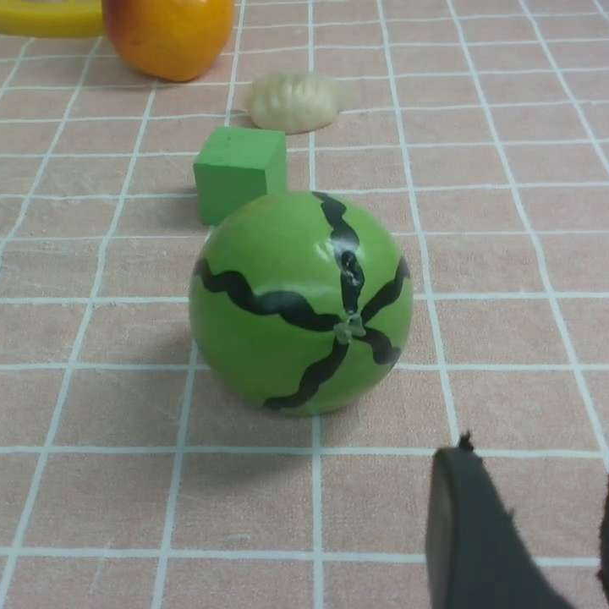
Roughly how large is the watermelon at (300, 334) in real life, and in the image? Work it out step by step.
Real span: about 7.3 cm
Edge pixels: (300, 191), (300, 414)
Span in pixels = 414 - 191 = 223 px
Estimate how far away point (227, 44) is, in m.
0.509
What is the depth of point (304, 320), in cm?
22.6
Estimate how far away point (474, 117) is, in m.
0.419
